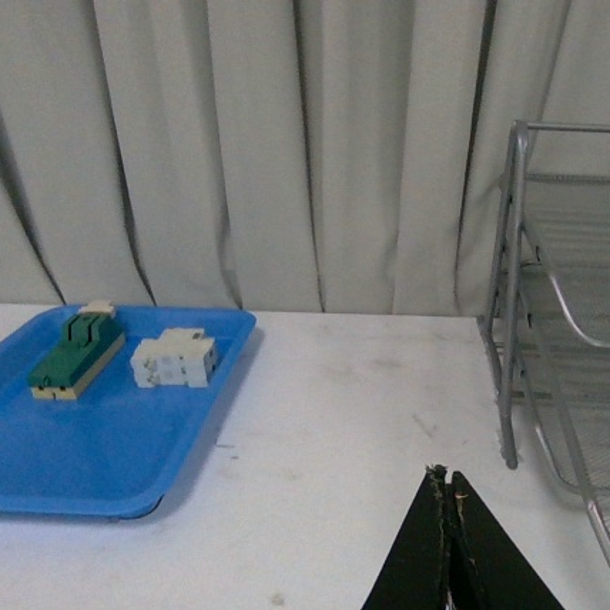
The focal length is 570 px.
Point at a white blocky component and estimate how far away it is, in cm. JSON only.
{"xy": [174, 359], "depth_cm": 58.4}
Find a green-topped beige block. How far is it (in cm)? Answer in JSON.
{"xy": [76, 357], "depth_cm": 59.7}
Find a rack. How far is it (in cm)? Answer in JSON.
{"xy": [515, 298], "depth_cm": 50.4}
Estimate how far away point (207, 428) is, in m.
0.541
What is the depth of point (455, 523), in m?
0.083
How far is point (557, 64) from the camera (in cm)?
57.3
